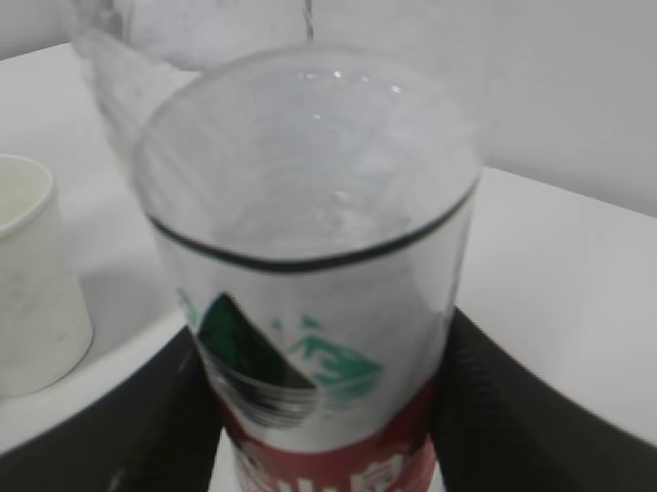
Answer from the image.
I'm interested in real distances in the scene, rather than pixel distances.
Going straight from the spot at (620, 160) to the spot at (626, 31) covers 3 inches.
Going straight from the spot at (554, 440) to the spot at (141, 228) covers 12 inches.
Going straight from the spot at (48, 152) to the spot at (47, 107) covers 5 inches.
